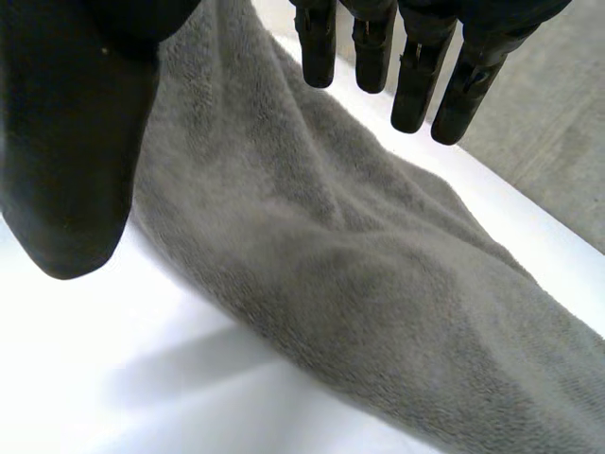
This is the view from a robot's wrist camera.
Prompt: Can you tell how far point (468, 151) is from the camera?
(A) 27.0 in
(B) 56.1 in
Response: (A) 27.0 in

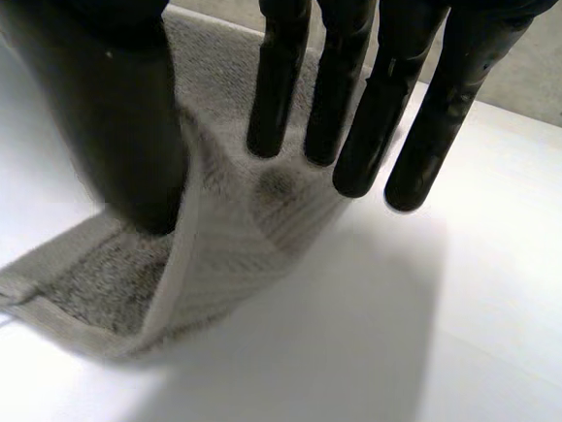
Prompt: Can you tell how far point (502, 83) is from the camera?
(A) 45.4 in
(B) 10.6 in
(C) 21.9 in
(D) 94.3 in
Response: (C) 21.9 in

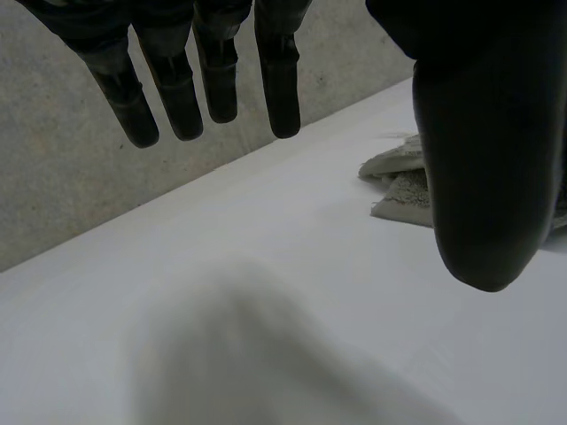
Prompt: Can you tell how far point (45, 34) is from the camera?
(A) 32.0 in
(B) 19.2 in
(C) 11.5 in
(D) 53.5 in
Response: (B) 19.2 in

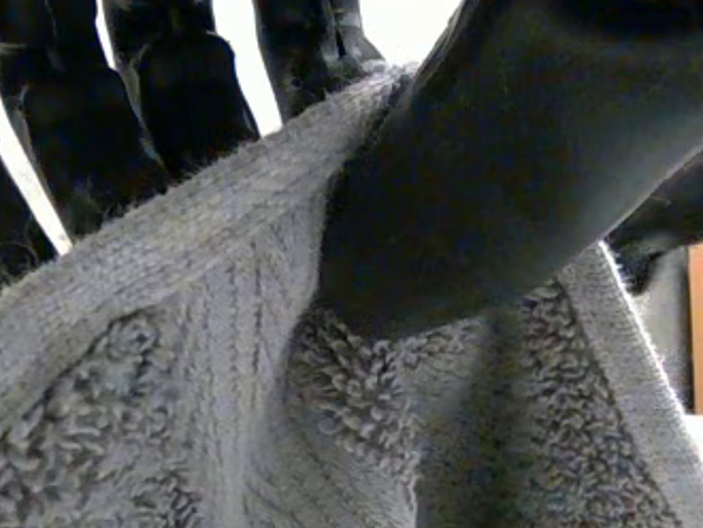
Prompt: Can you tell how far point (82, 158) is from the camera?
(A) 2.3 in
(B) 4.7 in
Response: (B) 4.7 in

